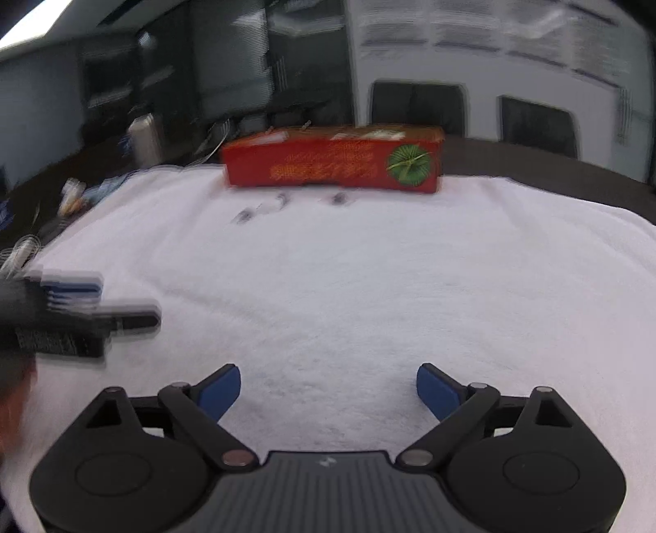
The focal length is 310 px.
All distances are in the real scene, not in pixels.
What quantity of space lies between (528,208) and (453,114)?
1165mm

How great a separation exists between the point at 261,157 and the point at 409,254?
27.6 cm

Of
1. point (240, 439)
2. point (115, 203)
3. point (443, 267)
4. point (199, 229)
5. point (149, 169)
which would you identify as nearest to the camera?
point (240, 439)

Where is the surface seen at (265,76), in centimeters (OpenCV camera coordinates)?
(-68.8, -233.4, 259.5)

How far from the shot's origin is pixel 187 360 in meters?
0.178

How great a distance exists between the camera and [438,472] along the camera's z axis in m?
0.053

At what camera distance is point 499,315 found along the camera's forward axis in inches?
7.30

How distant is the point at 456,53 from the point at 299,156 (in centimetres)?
270.2

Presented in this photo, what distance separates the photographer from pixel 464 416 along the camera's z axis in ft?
0.235

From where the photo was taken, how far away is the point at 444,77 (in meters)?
2.071

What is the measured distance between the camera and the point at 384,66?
2.198 m

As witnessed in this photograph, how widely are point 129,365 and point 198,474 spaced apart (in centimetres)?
17.1

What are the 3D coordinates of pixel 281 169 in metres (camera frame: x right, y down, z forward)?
(-0.069, -0.179, 0.405)

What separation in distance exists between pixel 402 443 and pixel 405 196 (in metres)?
0.311

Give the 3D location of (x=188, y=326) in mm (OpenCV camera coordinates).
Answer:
(-102, 23, 203)

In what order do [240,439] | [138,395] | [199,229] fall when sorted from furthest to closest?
[199,229]
[138,395]
[240,439]

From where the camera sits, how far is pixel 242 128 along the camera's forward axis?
71.3 cm

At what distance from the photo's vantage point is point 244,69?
2.587 meters

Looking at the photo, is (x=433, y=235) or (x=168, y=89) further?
(x=168, y=89)

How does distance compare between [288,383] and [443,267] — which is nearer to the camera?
[288,383]

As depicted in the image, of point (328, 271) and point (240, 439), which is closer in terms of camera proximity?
point (240, 439)

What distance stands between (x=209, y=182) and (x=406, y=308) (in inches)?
18.25

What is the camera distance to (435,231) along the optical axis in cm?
28.5
